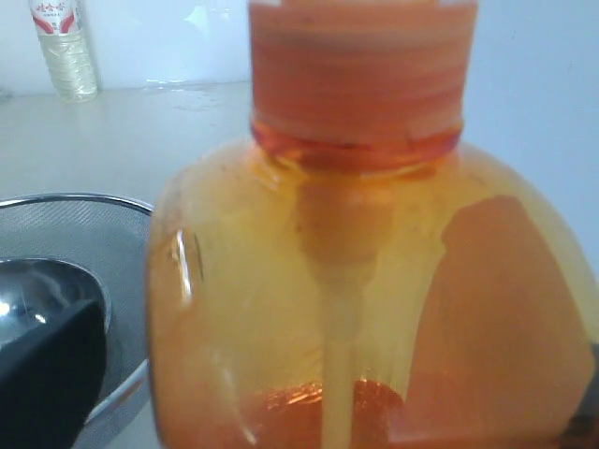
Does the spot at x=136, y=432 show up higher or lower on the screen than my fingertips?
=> lower
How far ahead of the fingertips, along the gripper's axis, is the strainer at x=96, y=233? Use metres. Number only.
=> 0.187
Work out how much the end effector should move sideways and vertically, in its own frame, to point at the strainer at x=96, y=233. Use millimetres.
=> 133 left, then 55 down
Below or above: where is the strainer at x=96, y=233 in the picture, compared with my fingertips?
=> above
